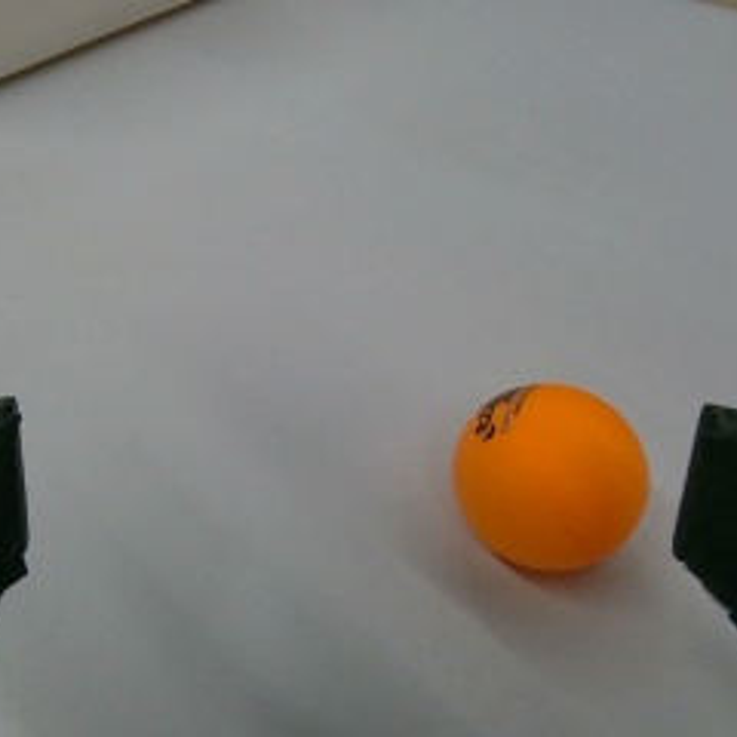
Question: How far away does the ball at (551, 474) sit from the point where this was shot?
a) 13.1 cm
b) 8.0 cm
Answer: a) 13.1 cm

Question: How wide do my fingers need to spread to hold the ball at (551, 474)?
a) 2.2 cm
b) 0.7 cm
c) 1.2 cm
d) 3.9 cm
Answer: d) 3.9 cm

